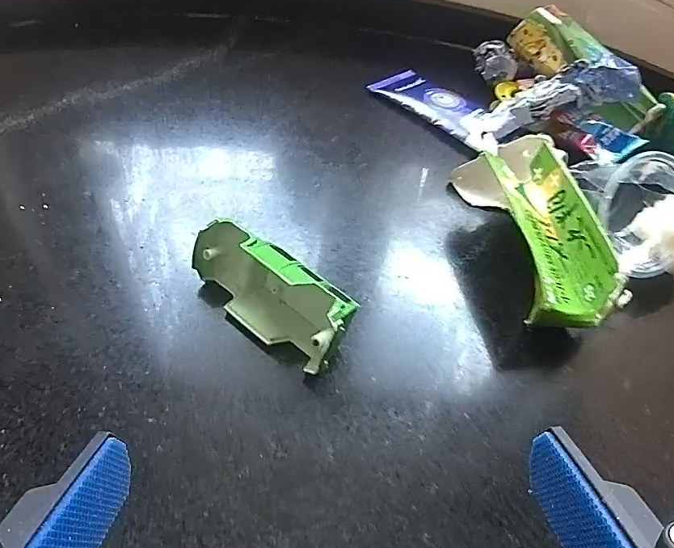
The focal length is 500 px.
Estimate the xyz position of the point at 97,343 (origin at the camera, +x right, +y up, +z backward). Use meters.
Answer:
(-0.107, -0.030, -0.203)

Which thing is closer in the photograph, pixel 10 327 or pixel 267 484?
pixel 267 484

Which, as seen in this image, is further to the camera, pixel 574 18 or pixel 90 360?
pixel 574 18

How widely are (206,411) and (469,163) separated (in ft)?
0.668

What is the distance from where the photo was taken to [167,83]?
33.7 centimetres

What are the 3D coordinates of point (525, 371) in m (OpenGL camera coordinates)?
(0.089, -0.045, -0.219)

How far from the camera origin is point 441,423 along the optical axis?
0.199 meters

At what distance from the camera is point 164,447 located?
0.586 ft

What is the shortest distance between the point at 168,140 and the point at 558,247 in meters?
0.238

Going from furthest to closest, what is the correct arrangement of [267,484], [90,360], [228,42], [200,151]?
1. [228,42]
2. [200,151]
3. [90,360]
4. [267,484]

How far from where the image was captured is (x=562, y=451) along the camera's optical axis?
0.318 ft

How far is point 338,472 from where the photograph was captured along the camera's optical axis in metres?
0.182

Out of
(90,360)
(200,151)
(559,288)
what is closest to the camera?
(90,360)

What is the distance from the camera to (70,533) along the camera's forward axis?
76mm

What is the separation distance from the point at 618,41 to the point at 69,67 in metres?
0.520

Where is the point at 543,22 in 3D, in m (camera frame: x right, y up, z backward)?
(0.162, 0.199, -0.330)

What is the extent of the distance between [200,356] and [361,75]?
26.1 cm

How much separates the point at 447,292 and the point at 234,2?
349mm

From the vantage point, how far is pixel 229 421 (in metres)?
0.190

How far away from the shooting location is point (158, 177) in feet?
0.892

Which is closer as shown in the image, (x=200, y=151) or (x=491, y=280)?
(x=491, y=280)

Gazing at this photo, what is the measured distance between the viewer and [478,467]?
18.8cm

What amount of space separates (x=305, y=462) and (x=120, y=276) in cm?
12.6
